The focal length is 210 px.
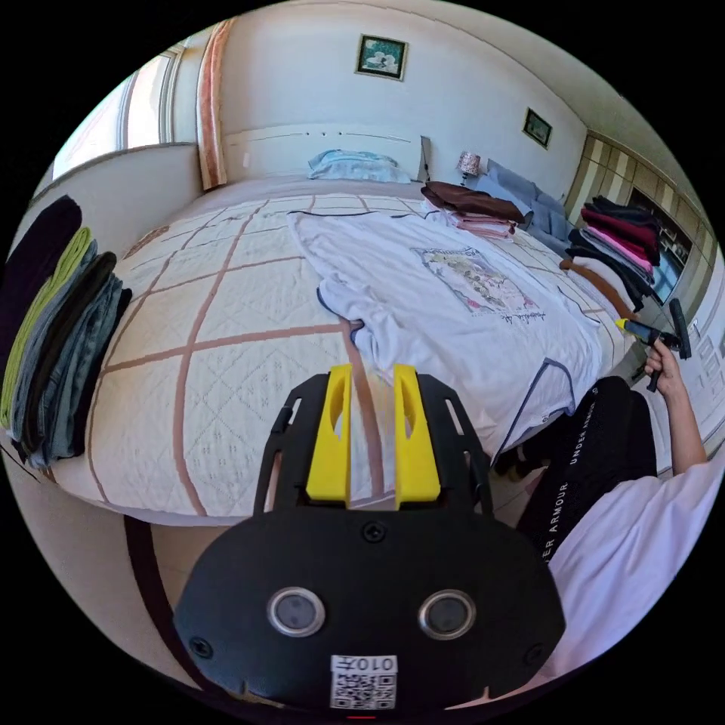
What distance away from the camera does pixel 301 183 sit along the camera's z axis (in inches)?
37.78

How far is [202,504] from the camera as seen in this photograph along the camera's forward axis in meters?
0.144

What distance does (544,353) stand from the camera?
0.250 m

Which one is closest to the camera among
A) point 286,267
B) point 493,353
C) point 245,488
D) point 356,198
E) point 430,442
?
point 430,442

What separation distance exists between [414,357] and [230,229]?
0.601 metres

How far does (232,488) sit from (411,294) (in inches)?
11.88

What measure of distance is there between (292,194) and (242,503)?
1089mm

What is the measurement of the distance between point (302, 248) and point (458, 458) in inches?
15.76

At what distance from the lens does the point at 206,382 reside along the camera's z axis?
17.6 centimetres

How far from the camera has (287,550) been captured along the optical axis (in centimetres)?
4.0

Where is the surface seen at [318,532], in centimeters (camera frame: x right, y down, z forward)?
(-1.2, 4.3, 4.6)

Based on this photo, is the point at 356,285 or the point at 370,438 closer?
the point at 370,438

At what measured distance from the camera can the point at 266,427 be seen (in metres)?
0.166

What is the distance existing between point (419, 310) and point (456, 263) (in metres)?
0.186

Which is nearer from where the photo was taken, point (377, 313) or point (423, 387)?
point (423, 387)

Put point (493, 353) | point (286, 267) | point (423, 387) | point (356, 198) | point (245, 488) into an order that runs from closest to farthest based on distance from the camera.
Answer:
point (423, 387)
point (245, 488)
point (493, 353)
point (286, 267)
point (356, 198)

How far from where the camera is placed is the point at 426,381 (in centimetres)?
10.7

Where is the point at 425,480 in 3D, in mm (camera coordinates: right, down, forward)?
(20, 37, 64)

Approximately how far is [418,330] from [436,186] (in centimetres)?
65.5

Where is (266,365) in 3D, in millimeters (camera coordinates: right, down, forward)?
(-95, -5, 193)

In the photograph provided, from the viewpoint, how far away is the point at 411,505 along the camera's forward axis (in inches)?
2.35

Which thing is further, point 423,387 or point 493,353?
point 493,353

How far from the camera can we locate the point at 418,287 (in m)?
0.286
